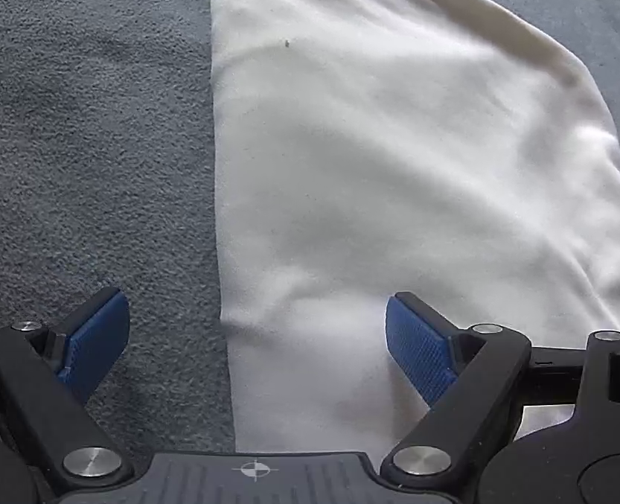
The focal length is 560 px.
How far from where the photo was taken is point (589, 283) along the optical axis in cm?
24.3

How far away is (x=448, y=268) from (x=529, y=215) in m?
0.063

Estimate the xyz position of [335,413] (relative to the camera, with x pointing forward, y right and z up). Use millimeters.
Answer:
(159, 8, -47)

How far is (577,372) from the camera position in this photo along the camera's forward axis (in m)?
0.097

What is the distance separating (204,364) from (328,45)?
133 millimetres

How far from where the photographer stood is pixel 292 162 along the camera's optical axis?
0.604 ft

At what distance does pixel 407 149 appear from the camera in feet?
0.686

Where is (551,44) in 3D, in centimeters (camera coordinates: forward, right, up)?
(30.3, 15.2, 12.1)

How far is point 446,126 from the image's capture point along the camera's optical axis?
23.1 cm

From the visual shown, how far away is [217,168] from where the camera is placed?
0.183 m

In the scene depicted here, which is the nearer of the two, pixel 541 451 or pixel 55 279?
pixel 541 451

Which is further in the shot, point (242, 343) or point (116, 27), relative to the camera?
point (116, 27)

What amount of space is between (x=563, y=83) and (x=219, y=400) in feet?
0.881

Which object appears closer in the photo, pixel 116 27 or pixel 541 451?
pixel 541 451

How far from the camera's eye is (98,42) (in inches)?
7.82

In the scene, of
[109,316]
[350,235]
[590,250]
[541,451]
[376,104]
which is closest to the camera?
[541,451]

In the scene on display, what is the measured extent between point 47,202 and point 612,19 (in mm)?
614

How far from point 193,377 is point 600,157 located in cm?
25.3

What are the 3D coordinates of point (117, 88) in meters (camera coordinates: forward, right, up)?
(0.196, -0.073, 0.061)

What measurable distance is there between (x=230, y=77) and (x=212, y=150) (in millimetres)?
29

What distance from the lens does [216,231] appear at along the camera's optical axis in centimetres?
17.7

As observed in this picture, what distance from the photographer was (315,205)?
0.182 metres

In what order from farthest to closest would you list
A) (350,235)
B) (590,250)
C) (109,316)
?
1. (590,250)
2. (350,235)
3. (109,316)
